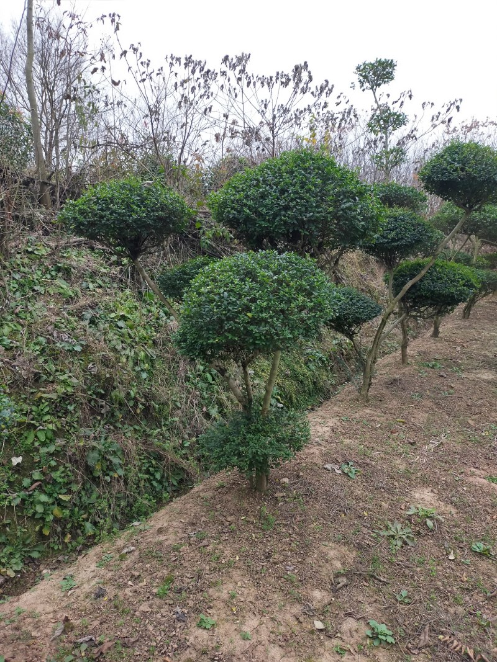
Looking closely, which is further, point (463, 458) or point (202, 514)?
point (463, 458)

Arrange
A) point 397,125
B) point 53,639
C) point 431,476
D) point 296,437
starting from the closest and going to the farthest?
point 53,639
point 296,437
point 431,476
point 397,125

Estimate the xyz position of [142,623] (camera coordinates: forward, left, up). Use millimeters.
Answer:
(2535, 627, -1733)

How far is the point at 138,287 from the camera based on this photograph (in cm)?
612

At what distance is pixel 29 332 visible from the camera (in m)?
4.42

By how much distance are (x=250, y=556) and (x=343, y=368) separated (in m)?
4.89

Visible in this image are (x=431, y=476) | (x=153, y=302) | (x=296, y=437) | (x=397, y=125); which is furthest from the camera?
(x=397, y=125)

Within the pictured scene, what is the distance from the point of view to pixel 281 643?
2438mm

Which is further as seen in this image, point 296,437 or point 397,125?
point 397,125

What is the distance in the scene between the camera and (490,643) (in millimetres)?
2441

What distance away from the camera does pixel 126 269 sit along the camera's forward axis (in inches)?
243

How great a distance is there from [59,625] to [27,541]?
1.05 meters

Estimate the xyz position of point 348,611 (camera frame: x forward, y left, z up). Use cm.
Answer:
(264, -62, -173)

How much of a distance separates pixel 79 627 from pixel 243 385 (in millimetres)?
3332

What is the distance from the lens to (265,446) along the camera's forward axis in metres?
3.25

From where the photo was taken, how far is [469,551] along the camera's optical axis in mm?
3135

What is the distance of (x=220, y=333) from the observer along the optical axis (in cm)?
291

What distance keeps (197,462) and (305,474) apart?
49.9 inches

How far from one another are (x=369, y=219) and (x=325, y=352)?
3794mm

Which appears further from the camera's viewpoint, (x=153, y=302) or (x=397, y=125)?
(x=397, y=125)

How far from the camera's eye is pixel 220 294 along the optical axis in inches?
115

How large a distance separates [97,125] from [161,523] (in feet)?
22.1

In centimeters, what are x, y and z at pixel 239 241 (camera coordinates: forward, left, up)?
(475, 10, 99)
